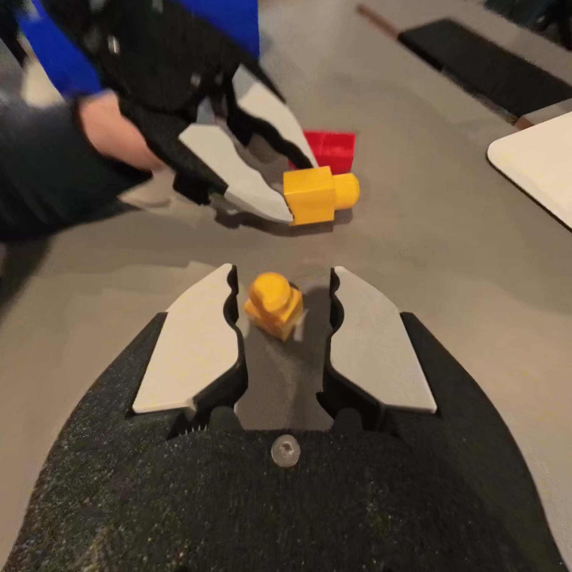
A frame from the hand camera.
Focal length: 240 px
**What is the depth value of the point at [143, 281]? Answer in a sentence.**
The camera sees the point at [143, 281] at a depth of 23.0 cm.

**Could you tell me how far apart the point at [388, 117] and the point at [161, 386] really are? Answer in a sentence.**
The straight-line distance between the point at [388, 117] and the point at [161, 386] is 37.7 cm.

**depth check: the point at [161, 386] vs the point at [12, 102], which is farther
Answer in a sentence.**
Between the point at [12, 102] and the point at [161, 386], the one that lies farther from the camera is the point at [12, 102].

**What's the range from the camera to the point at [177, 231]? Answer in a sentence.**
The point at [177, 231] appears at a camera distance of 25.2 cm.

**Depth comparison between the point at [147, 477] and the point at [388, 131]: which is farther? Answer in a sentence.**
Ranking the point at [147, 477] and the point at [388, 131] by depth, the farther comes out as the point at [388, 131].

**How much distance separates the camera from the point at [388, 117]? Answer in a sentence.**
The point at [388, 117] appears at a camera distance of 30.4 cm.

